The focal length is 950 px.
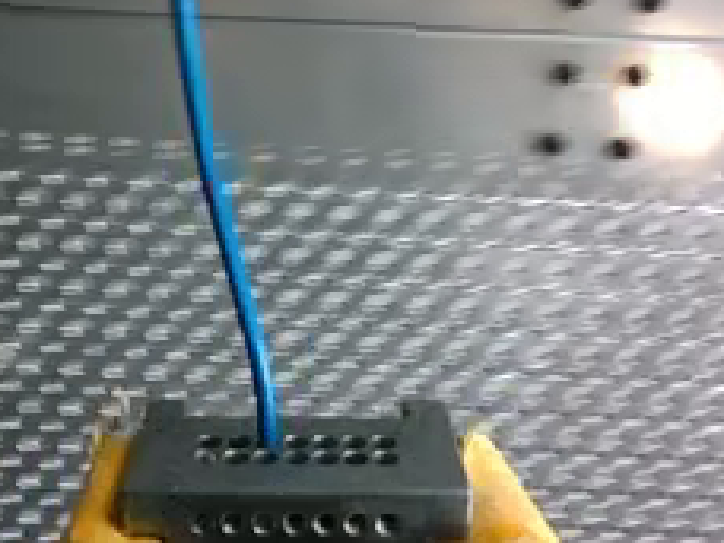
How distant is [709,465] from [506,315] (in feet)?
0.418

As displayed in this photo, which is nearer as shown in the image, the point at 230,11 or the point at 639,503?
the point at 230,11

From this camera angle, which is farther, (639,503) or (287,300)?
(639,503)

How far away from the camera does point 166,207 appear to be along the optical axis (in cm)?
42.9

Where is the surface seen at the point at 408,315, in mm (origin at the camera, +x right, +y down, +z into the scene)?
(21, 21, 448)

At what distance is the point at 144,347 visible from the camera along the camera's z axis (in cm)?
44.4

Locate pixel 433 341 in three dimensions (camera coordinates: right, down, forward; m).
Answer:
(0.033, 0.033, 0.452)

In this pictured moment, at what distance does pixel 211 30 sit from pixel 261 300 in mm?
121

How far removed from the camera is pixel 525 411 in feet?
1.521

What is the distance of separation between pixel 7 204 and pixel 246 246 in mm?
109

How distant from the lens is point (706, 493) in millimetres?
480

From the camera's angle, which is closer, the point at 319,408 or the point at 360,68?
the point at 360,68

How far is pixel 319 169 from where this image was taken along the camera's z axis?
42.9cm

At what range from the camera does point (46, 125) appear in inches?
16.42

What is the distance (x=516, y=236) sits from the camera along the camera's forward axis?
1.450 ft

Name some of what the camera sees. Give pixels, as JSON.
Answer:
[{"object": "dark connector", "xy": [293, 468]}, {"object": "blue cable", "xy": [223, 214]}]

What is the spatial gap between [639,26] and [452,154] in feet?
0.301

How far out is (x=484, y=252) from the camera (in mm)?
442
